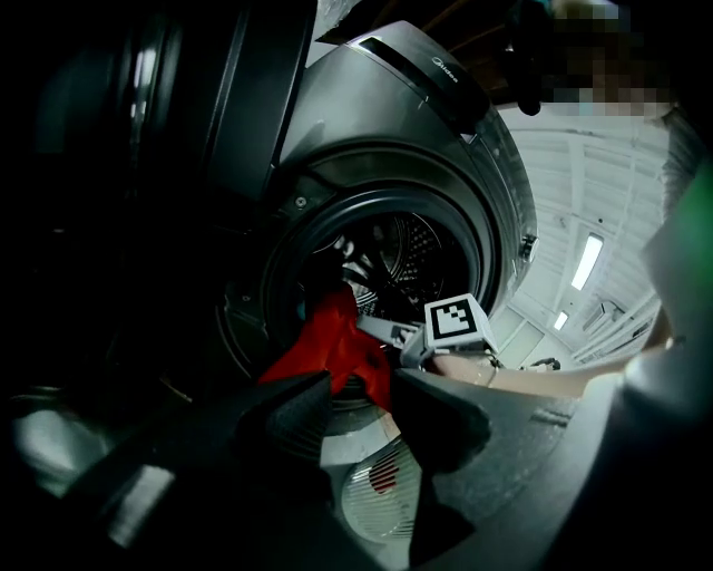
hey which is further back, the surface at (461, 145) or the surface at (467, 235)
The surface at (467, 235) is the more distant one.
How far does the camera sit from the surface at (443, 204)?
I'd estimate 19.4 cm.
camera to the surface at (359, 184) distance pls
Roughly 16.3 cm.
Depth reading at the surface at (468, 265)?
The camera is 25.2 cm from the surface at (468, 265).
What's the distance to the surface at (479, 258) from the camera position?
Depth: 25.1 cm.
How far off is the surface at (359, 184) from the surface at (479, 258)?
~23.5 cm
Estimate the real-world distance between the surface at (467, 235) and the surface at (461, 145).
I get 12.9 cm.
